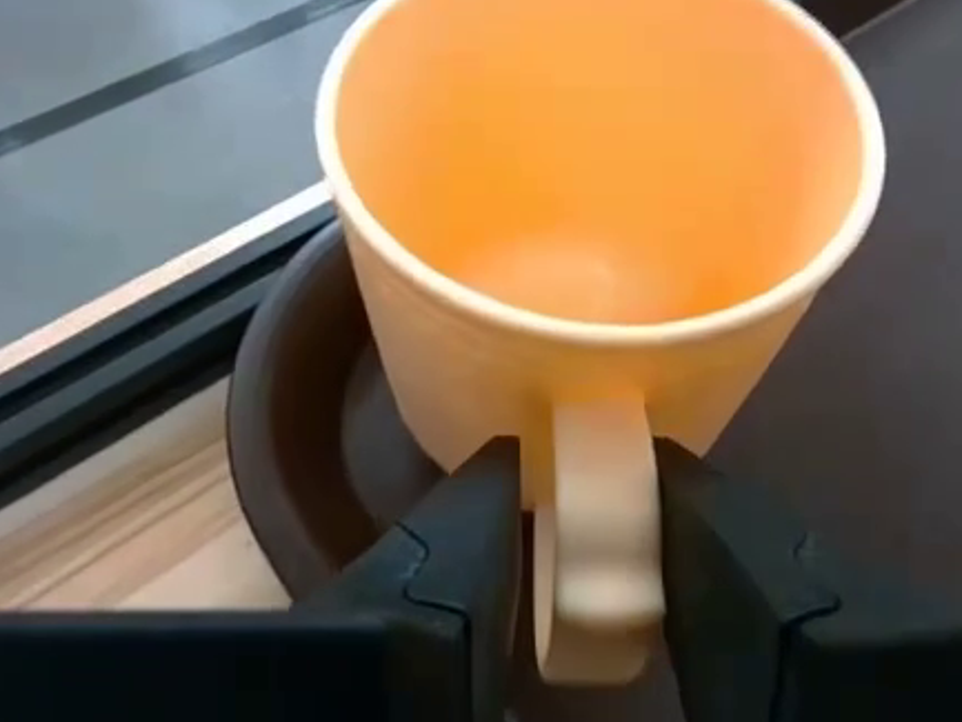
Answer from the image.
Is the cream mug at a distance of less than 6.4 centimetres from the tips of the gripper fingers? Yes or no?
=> No.
